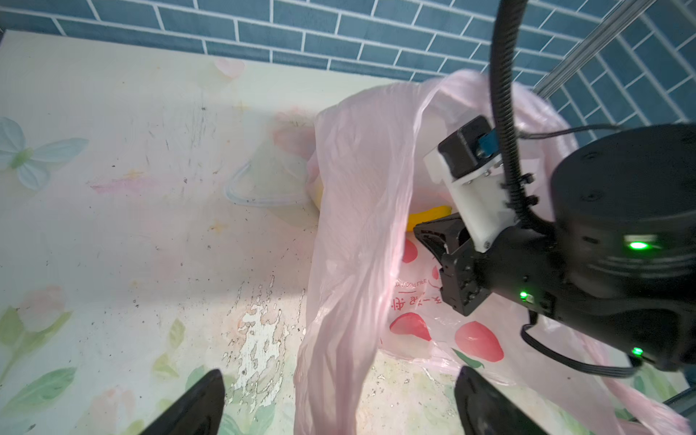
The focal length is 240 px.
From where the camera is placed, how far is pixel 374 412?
31.7cm

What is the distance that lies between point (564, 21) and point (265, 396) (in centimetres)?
93.0

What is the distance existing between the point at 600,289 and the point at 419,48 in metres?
0.615

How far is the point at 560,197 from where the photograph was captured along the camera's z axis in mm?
123

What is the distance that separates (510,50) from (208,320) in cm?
35.8

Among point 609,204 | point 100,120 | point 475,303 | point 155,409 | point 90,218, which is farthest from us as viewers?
point 100,120

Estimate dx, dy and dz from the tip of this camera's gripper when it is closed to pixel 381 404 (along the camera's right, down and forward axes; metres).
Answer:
(0.057, 0.154, 0.228)

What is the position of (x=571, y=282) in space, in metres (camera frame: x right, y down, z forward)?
(0.134, 0.024, 0.140)

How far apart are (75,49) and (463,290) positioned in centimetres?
65.7

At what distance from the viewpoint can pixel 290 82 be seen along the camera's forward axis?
19.40 inches

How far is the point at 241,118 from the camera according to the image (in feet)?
1.415

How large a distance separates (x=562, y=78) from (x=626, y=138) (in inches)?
32.90

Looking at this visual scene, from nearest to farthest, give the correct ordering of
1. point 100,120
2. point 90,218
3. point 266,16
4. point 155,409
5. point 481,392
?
point 481,392, point 155,409, point 90,218, point 100,120, point 266,16

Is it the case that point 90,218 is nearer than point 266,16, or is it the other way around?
point 90,218

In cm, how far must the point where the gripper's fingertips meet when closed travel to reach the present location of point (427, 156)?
18.0

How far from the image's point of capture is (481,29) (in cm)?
54.5

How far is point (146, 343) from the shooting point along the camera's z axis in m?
0.284

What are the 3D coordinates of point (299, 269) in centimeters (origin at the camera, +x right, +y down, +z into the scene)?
(-5.7, 4.4, 36.1)

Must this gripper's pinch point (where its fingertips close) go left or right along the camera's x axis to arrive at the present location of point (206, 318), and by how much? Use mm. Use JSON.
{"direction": "left", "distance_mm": 166}

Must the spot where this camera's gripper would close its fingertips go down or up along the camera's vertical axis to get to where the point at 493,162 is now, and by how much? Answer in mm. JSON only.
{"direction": "up", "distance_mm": 103}

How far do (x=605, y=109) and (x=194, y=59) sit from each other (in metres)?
0.953

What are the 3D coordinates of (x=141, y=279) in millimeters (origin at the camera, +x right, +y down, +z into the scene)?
(-248, 48, 306)

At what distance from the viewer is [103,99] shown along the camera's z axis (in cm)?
38.1

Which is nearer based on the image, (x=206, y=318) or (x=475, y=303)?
(x=475, y=303)

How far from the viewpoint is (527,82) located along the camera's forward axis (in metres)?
0.710

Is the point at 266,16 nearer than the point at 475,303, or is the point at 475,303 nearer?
the point at 475,303

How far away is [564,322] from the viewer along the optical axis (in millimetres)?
161
